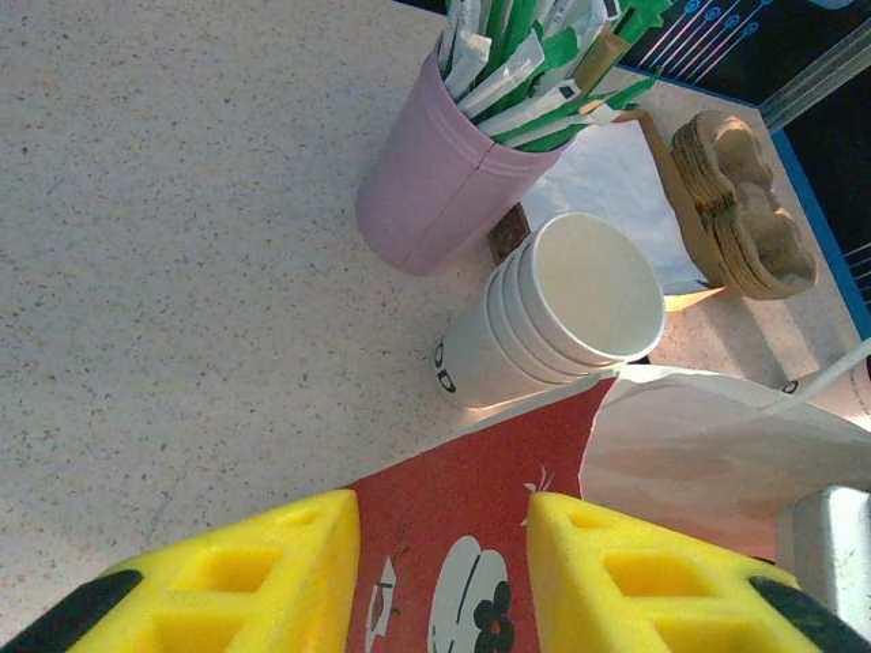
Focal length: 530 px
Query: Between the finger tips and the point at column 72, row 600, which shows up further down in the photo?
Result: the point at column 72, row 600
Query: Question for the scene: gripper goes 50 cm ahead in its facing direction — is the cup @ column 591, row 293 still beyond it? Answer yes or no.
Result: no
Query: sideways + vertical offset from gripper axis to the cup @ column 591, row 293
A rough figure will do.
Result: right: 9 cm, then down: 5 cm
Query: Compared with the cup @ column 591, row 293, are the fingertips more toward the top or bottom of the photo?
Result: bottom
